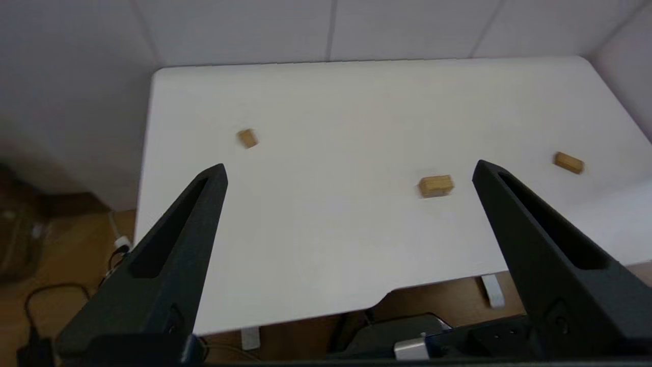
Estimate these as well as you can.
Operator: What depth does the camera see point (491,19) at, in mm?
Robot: approximately 777 millimetres
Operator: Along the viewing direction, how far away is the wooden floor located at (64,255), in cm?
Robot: approximately 127.6 centimetres
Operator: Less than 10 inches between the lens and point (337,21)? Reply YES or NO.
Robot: NO
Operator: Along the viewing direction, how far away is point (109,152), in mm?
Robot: approximately 1047 millimetres
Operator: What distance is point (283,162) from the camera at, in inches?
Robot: approximately 26.8 inches
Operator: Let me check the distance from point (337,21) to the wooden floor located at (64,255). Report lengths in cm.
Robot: approximately 135.2 centimetres
